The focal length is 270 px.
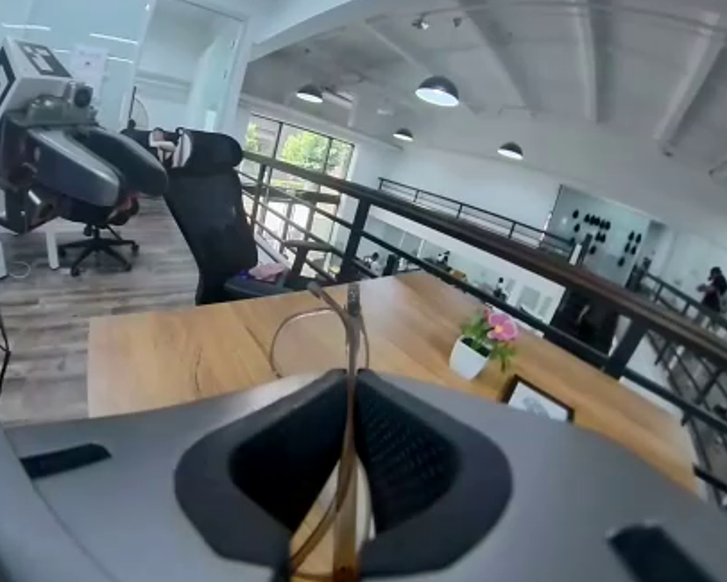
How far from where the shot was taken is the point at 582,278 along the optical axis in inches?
28.81

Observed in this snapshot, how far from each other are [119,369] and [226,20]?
3371mm

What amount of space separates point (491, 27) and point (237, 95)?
11.597 feet

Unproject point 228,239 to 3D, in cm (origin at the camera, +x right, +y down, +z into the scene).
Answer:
(-61.6, -22.3, 113.0)

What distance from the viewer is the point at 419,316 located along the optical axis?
0.714 m

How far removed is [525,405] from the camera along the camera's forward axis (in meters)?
0.473

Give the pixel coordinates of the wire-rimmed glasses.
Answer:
[348, 362]

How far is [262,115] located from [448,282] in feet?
18.618

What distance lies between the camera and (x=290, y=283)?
4.088 feet

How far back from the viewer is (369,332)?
0.591 m

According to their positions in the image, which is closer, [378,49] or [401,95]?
[378,49]

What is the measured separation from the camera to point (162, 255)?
6.714 ft

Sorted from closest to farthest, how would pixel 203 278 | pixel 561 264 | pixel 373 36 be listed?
pixel 561 264 < pixel 203 278 < pixel 373 36

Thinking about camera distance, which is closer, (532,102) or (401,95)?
(532,102)

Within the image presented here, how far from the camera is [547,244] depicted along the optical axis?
5.547 metres

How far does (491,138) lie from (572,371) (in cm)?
646.2

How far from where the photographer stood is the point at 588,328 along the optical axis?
12.739ft

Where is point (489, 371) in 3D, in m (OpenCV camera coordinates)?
(0.273, 0.181, 0.567)
